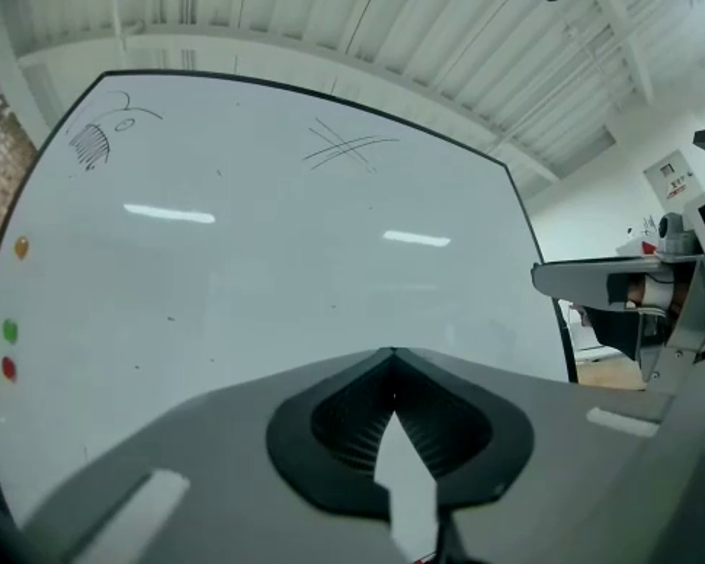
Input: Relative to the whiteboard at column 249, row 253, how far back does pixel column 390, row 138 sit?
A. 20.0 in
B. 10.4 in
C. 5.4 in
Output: C
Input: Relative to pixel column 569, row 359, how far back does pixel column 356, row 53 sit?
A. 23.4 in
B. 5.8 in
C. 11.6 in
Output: A
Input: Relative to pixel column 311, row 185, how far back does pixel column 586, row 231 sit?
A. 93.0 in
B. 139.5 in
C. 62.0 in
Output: C
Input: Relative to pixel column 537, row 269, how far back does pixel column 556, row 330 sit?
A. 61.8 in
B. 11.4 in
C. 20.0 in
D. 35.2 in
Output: B
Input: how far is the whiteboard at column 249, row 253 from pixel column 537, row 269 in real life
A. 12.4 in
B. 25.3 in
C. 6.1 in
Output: A
